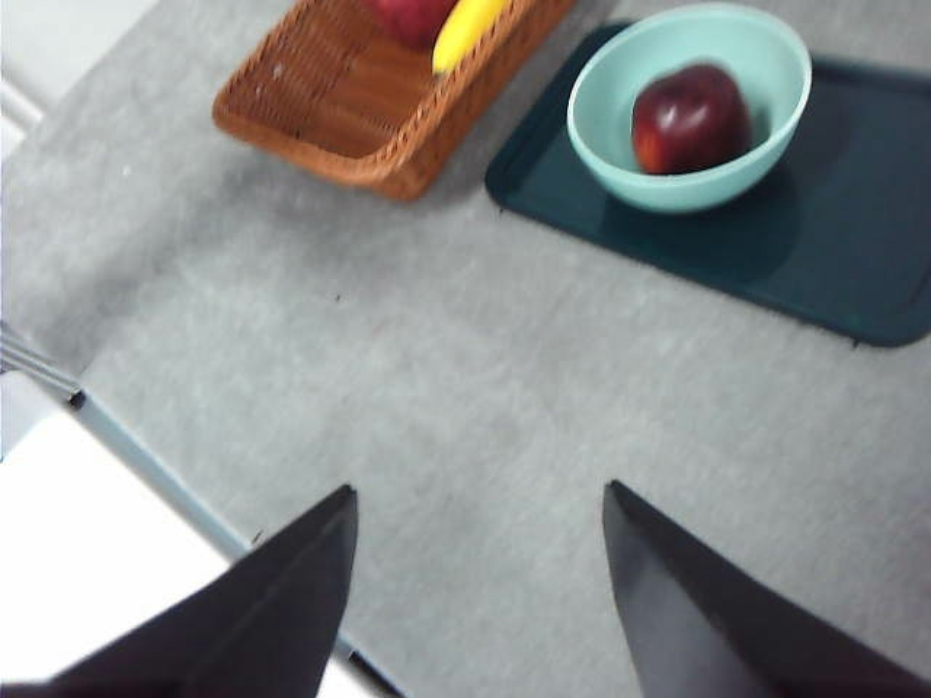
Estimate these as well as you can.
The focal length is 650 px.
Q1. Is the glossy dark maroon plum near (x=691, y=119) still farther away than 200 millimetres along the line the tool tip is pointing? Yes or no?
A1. yes

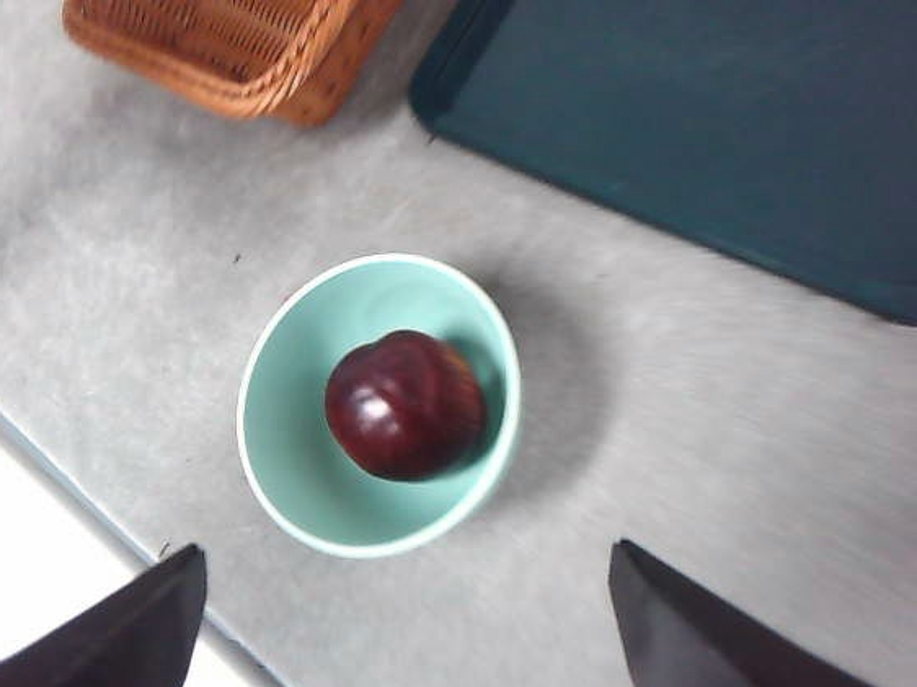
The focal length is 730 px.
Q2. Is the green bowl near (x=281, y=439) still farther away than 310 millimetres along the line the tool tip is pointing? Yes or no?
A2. no

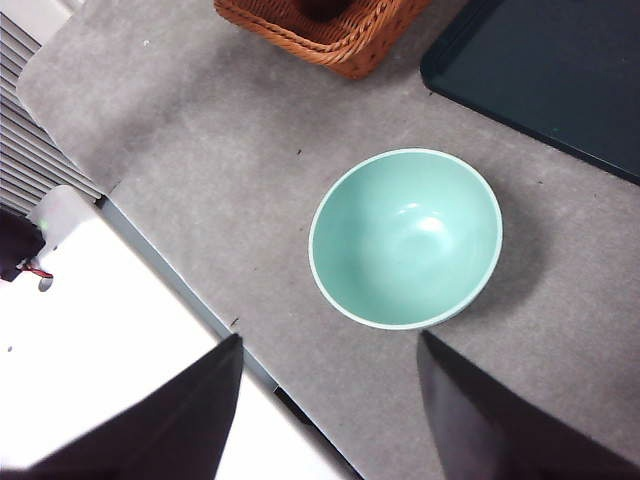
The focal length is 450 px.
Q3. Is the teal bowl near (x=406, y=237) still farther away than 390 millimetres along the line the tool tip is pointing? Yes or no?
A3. no

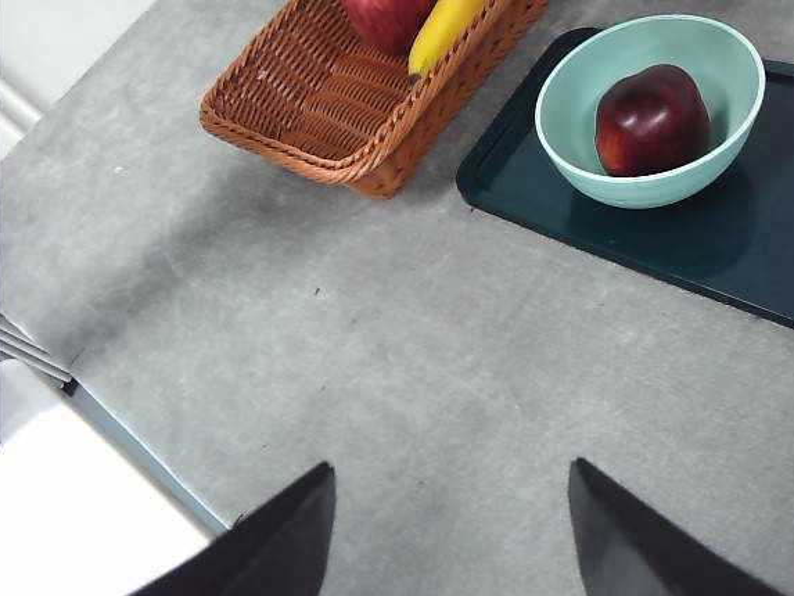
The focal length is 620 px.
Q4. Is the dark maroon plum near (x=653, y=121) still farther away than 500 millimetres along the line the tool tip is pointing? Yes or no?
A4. no

